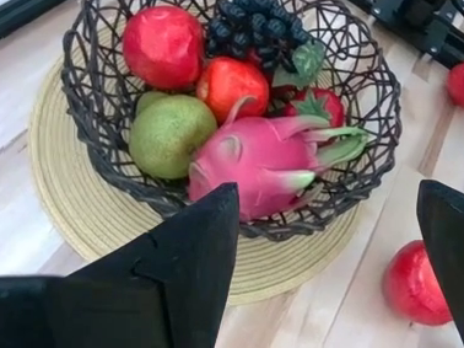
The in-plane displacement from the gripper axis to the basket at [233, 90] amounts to 6.8 centimeters to the left and 4.0 centimeters down.
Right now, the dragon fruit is 21.2 centimeters from the gripper tips.
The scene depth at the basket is 38.6 centimeters.
